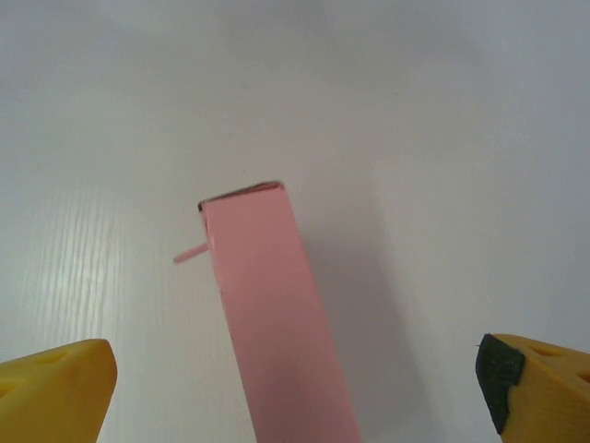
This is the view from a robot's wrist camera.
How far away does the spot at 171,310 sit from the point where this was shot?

roughly 24.6 centimeters

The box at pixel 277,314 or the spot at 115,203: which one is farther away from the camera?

the spot at 115,203

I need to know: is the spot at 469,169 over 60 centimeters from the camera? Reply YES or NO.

NO

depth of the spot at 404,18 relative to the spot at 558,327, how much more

roughly 7.5 centimeters

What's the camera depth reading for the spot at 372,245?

roughly 26.7 centimeters

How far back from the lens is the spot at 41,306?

roughly 24.2 centimeters

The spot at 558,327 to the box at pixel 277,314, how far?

roughly 23.0 centimeters

